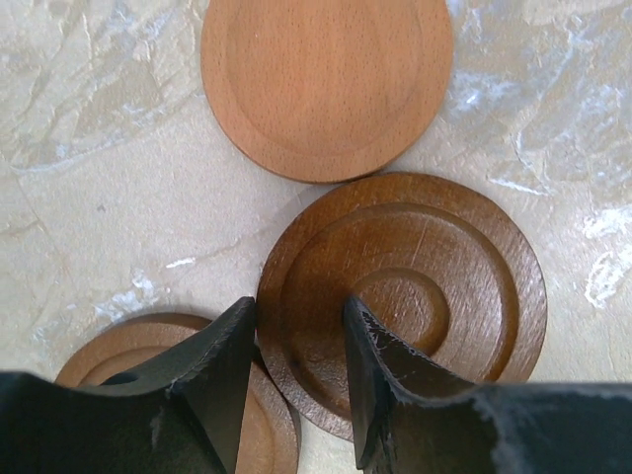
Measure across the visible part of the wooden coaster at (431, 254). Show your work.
True size: about 10.6 cm
Edges: (260, 342), (531, 250)
Size in the image = sqrt((531 - 260)^2 + (342 - 250)^2) = 286 px
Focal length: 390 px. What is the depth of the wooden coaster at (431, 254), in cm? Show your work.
Depth = focal length * true size / size in the image = 390 * 10.6 / 286 = 14.5 cm
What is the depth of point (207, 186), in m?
0.152
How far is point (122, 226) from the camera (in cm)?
15.8
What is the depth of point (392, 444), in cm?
5.5
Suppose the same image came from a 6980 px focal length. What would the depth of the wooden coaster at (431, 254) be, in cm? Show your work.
Depth = focal length * true size / size in the image = 6980 * 10.6 / 286 = 258.7 cm
